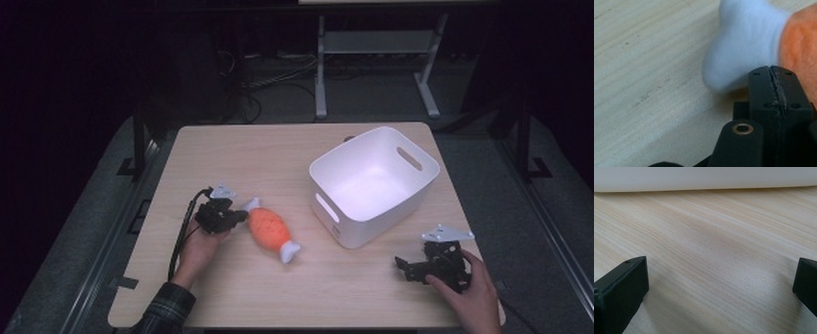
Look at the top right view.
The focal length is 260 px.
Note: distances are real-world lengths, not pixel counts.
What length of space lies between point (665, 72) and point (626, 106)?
2.5 centimetres

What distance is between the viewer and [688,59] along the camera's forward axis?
14.0cm

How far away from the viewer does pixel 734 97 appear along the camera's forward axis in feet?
0.388

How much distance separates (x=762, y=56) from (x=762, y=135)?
4.1 centimetres

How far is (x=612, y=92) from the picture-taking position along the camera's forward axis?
13.8cm

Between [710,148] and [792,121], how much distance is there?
5.7 cm

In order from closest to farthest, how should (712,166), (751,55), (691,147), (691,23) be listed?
1. (712,166)
2. (751,55)
3. (691,147)
4. (691,23)

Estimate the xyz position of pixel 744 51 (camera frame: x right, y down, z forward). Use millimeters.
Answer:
(16, -13, 103)

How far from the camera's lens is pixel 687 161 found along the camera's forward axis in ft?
0.398

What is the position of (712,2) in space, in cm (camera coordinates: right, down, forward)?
(0.4, -4.9, 15.3)

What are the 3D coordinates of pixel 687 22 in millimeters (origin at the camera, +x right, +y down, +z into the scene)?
(-10, -35, 149)

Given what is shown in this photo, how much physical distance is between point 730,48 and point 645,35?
0.203 ft

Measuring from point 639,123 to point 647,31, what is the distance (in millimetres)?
53

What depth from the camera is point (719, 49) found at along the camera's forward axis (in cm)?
11.0

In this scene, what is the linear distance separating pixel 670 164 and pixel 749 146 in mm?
20

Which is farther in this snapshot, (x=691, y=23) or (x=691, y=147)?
(x=691, y=23)

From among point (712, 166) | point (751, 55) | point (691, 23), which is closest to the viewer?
point (712, 166)

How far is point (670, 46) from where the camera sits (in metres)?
0.144

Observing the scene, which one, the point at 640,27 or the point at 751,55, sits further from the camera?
the point at 640,27

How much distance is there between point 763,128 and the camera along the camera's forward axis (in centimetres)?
7.0

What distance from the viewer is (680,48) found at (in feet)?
0.470

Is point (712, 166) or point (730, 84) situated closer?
point (712, 166)

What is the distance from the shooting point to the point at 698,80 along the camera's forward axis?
13.5cm
